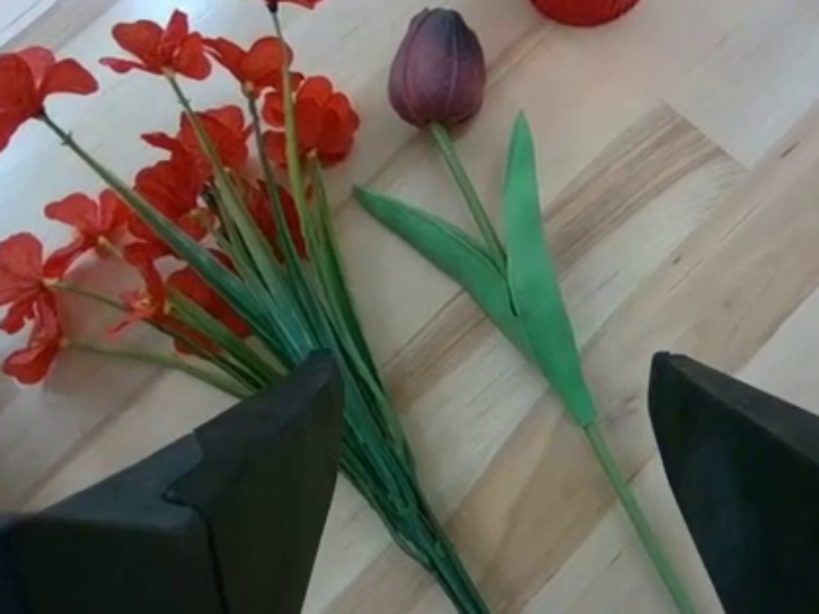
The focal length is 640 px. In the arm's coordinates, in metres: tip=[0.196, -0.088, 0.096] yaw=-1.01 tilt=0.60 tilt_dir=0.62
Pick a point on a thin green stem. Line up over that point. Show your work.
Thin green stem: at (651, 542)
Going straight down, the gripper lands at: (486, 404)
Error right in the image ~ 0.051 m
Error up in the image ~ -0.044 m
Image right, in the arm's axes = (cos(yaw), sin(yaw)) = (cos(-1.01), sin(-1.01)) = (0.532, -0.847)
Image up, in the arm's axes = (-sin(yaw), cos(yaw)) = (0.847, 0.532)
Move = error right * image right + error up * image up = 0.051 * (0.532, -0.847) + (-0.044) * (0.847, 0.532) = (-0.010, -0.067) m
Target = tip + move = (0.196, -0.088) + (-0.010, -0.067) = (0.186, -0.155) m
Length of the move = sqrt((-0.010)**2 + (-0.067)**2) = 0.068 m
Lined up before the move (within 0.02 m)? 0.068 >= 0.02, so no
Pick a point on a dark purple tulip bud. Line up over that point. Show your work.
Dark purple tulip bud: at (438, 75)
Going straight down, the gripper lands at: (486, 404)
Error right in the image ~ -0.014 m
Error up in the image ~ 0.111 m
Image right, in the arm's axes = (cos(yaw), sin(yaw)) = (cos(-1.01), sin(-1.01)) = (0.532, -0.847)
Image up, in the arm's axes = (-sin(yaw), cos(yaw)) = (0.847, 0.532)
Move = error right * image right + error up * image up = -0.014 * (0.532, -0.847) + 0.111 * (0.847, 0.532) = (0.087, 0.071) m
Target = tip + move = (0.196, -0.088) + (0.087, 0.071) = (0.283, -0.017) m
Length of the move = sqrt(0.087**2 + 0.071**2) = 0.112 m
Lined up before the move (within 0.02 m)? 0.112 >= 0.02, so no
